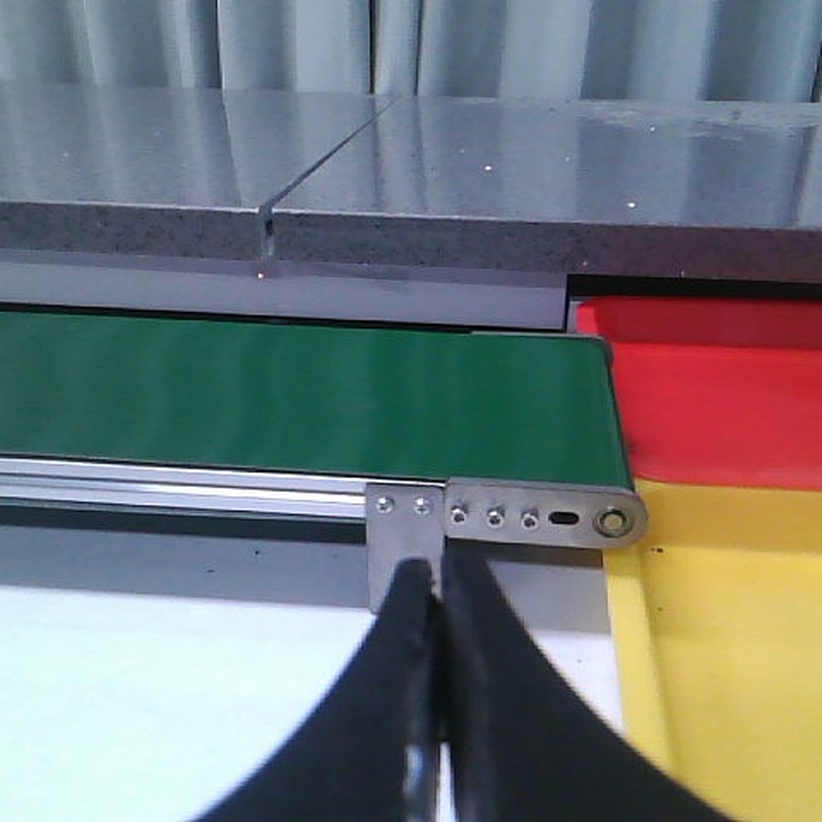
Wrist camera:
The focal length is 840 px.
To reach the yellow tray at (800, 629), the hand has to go right.
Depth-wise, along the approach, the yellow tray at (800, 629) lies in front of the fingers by 206 mm.
